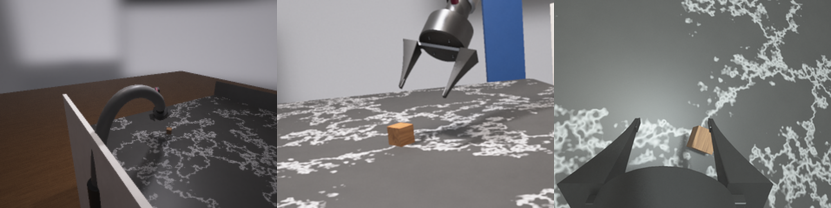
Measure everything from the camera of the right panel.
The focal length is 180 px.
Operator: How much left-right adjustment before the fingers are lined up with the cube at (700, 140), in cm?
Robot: Right: 3.3 cm.
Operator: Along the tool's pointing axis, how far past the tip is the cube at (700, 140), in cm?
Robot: About 3.5 cm.
